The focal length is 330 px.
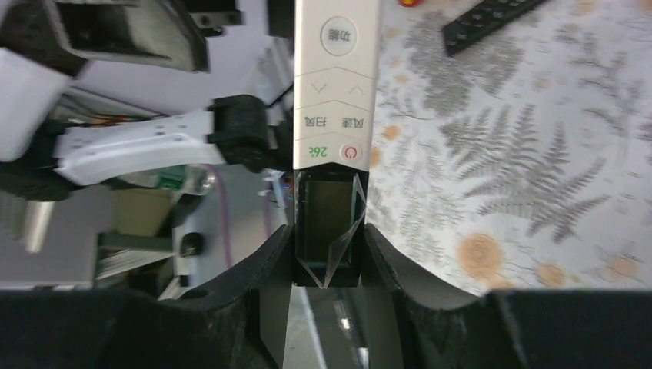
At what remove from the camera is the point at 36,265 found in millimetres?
1779

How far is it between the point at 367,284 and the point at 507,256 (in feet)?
0.798

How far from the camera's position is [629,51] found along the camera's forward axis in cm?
24.4

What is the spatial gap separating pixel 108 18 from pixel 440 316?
0.180 metres

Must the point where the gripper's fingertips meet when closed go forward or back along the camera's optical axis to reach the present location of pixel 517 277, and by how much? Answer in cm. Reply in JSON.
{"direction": "forward", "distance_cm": 12.1}

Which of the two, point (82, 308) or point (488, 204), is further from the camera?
point (488, 204)

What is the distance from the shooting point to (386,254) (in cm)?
10.2

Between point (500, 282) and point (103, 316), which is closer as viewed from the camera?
point (103, 316)

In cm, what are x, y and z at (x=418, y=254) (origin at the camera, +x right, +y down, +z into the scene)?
(9.2, 6.8, 34.3)

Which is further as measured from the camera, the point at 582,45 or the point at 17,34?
the point at 582,45

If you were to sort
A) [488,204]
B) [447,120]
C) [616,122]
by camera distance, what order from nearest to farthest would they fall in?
[616,122]
[488,204]
[447,120]

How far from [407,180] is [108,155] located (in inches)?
14.29

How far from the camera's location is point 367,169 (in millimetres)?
122

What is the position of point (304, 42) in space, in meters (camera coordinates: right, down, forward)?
(-0.008, -0.048, 0.109)

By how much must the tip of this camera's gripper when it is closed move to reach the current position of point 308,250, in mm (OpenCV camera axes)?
(-7, 5, -22)

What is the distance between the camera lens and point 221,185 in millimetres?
742

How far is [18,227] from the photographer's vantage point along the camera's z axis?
74.6 cm

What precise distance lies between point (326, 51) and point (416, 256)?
276mm

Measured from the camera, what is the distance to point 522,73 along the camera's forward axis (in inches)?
11.74

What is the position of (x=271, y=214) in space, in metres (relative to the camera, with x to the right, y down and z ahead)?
(-0.098, 0.043, 0.561)

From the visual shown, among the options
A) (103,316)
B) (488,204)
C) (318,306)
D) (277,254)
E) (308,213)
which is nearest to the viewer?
(103,316)

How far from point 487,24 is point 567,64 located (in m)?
0.085

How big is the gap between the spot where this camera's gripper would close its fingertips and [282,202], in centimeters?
40.1

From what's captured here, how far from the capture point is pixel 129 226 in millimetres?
3460

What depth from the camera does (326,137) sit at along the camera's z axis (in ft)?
0.387

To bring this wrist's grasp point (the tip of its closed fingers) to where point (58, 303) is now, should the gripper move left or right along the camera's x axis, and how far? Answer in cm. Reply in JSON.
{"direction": "left", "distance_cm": 2.6}

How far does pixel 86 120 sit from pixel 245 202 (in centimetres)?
37.0
